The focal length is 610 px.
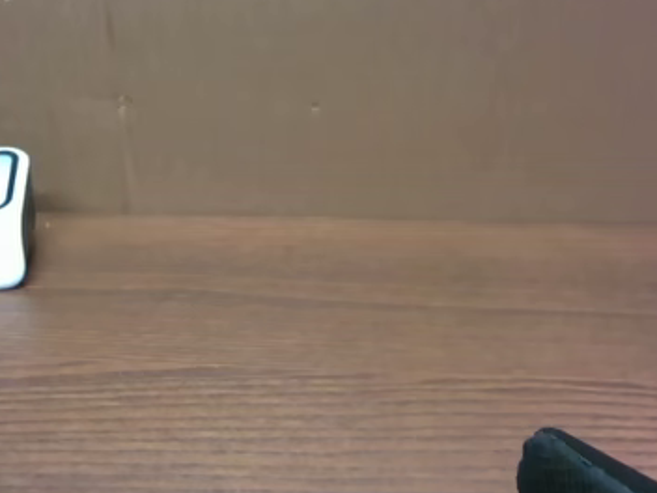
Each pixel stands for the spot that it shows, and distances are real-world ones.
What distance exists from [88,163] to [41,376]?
0.290 metres

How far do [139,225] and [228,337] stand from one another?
22.3cm

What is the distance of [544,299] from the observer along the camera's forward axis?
511 millimetres

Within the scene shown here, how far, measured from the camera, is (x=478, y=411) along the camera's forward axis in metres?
0.385

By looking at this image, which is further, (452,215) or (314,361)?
(452,215)

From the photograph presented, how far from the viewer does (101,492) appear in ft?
0.997

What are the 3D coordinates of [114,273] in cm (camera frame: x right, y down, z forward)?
(-18.7, 2.4, 51.0)

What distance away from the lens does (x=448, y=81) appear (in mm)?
585

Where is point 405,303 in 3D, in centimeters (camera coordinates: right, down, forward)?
(5.9, 4.5, 49.5)

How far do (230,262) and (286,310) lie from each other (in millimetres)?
95

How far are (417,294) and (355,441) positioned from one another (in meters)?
0.179

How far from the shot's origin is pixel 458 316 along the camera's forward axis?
48.2 cm

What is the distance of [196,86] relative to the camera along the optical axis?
0.574 m

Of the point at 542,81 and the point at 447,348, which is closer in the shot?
the point at 447,348

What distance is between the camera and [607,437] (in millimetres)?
376

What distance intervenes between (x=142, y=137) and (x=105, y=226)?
0.099 meters

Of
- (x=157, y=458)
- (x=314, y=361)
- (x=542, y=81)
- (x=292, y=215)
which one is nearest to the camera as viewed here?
(x=157, y=458)

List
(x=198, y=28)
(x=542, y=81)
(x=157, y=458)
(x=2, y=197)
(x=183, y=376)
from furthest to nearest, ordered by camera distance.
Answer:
(x=542, y=81) → (x=198, y=28) → (x=2, y=197) → (x=183, y=376) → (x=157, y=458)

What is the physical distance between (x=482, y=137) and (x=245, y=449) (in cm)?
39.8

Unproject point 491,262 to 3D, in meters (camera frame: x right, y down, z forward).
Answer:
(0.142, 0.014, 0.567)

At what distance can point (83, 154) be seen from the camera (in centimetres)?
59.9

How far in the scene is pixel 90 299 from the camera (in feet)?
1.533
